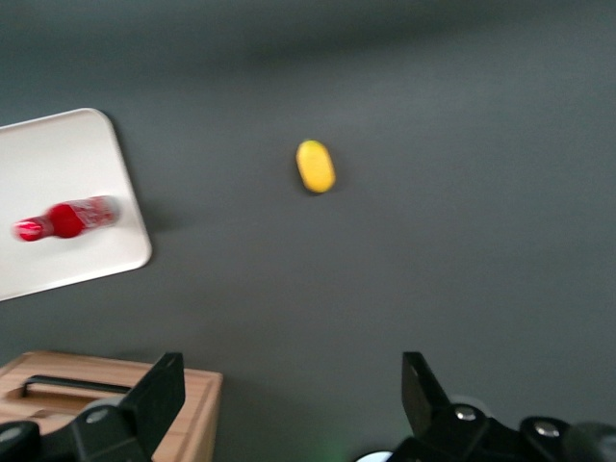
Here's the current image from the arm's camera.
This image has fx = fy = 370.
From the camera's view, the lemon located at [316, 166] is not on which side of the bottle located at [64, 218]: left or right?
Answer:
Left.
If this image were shown on a transparent display and viewed from its front, is the lemon located at [316, 166] to the right or left of the bottle located at [64, 218]?
Answer:
Right.
